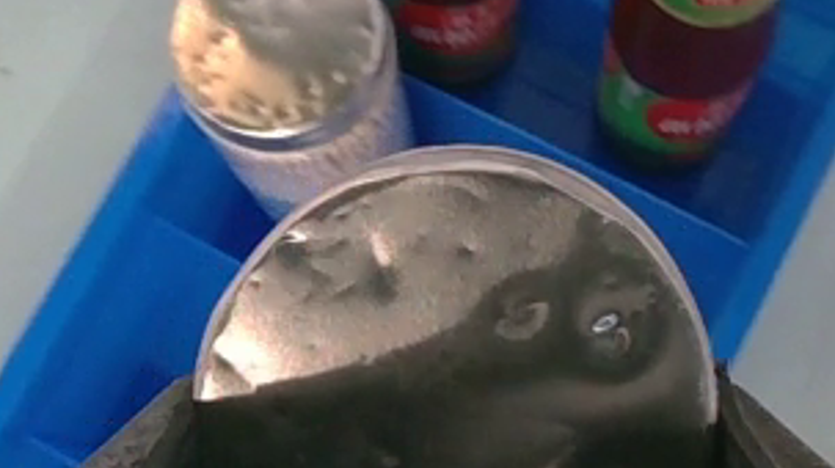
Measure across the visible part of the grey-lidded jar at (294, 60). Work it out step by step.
Physical span ≈ 5.7 cm
Edges: (192, 115), (386, 11)
Apparent span = √((386 − 192)² + (115 − 11)²) = 220 px
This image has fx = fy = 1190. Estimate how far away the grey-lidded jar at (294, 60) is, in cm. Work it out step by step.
Depth = focal length × physical span / apparent span = 1190 × 5.7 / 220 = 30.8 cm
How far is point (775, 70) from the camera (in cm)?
44.4
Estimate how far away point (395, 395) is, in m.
0.126
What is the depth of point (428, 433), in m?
0.126
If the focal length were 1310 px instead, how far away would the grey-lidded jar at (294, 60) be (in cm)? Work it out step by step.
Depth = focal length × physical span / apparent span = 1310 × 5.7 / 220 = 33.9 cm
